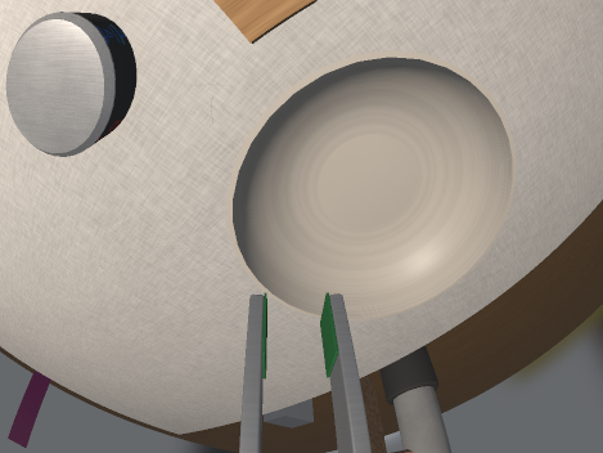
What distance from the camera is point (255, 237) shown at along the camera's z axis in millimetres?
170

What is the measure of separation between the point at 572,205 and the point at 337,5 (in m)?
0.308

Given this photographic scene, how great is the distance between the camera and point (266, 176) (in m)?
0.160

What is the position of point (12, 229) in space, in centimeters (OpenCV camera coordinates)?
(-28.1, 0.4, 18.0)

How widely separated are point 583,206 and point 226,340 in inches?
17.06

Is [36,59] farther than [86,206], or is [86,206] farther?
[86,206]

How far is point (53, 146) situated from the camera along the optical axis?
116mm

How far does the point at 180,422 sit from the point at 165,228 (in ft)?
1.731

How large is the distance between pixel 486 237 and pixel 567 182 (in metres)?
0.152

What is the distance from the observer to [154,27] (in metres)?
0.119

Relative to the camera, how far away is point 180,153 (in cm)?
16.5

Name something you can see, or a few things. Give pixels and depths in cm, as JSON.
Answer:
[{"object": "block", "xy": [262, 10], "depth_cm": 10.5}, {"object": "can", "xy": [70, 81], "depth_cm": 9.9}]

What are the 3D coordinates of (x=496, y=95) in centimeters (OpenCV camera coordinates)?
(13.8, -8.9, 15.6)

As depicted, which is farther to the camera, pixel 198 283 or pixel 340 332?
pixel 198 283

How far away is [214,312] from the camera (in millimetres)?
254

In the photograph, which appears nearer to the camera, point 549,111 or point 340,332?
point 340,332

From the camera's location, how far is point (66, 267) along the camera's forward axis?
21.1 centimetres

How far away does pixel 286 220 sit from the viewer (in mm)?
187
